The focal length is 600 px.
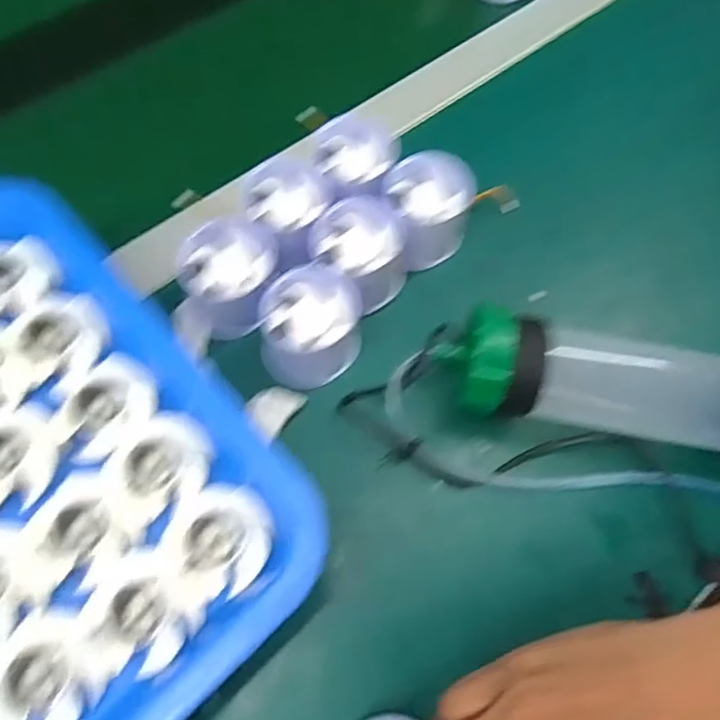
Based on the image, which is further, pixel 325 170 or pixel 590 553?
pixel 325 170

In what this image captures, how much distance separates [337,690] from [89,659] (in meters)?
0.137

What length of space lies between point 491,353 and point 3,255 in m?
0.257

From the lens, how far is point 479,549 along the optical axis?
34.0 centimetres

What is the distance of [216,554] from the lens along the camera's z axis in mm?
264

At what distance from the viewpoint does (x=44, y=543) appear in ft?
0.843

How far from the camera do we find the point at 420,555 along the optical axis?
0.340 metres

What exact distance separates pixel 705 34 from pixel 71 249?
559 mm

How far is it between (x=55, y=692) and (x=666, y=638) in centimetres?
22.5

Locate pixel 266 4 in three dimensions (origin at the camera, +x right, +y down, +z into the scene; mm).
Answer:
(-86, -326, 547)

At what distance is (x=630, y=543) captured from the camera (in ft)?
1.146

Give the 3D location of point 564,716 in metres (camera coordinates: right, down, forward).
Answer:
(0.066, 0.116, 0.199)

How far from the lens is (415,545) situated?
13.44 inches

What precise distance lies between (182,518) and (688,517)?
11.17 inches

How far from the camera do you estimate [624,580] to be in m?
0.341

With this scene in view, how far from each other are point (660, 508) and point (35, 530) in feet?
1.080

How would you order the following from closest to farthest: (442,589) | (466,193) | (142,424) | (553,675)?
(553,675)
(142,424)
(442,589)
(466,193)

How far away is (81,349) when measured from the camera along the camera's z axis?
0.958 feet

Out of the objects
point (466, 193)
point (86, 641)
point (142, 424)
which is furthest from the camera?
point (466, 193)

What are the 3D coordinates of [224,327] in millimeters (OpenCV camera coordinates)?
(-86, -21, 385)

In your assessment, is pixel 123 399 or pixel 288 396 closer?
pixel 123 399

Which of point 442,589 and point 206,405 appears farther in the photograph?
point 442,589

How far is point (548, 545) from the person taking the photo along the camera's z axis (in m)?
0.343
